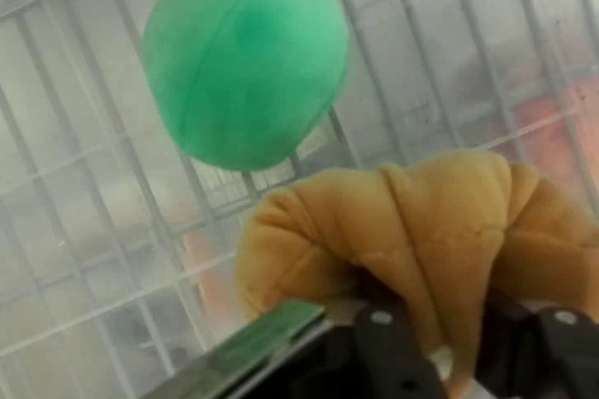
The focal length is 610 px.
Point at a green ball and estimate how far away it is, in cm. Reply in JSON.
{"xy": [249, 56], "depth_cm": 18.5}
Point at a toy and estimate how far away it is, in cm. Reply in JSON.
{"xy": [441, 216], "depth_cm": 14.7}
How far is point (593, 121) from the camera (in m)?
0.24
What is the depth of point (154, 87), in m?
0.20
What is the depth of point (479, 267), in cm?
14.3
